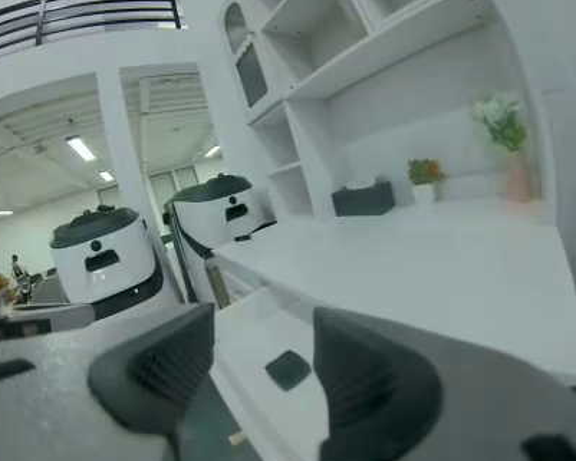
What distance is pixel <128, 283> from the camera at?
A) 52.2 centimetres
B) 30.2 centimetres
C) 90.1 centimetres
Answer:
C
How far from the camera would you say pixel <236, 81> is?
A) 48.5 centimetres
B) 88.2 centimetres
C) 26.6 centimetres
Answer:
B
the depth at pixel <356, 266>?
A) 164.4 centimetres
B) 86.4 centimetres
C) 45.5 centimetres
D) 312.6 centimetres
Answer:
C
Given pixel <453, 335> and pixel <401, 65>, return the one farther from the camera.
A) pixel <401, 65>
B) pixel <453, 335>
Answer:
A
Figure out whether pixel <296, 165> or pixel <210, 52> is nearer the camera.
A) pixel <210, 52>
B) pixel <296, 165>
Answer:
B
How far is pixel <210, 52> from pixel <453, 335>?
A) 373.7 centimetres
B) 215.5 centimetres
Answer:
B
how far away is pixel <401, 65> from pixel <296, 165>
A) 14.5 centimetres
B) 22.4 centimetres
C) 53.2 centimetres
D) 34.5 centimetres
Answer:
C
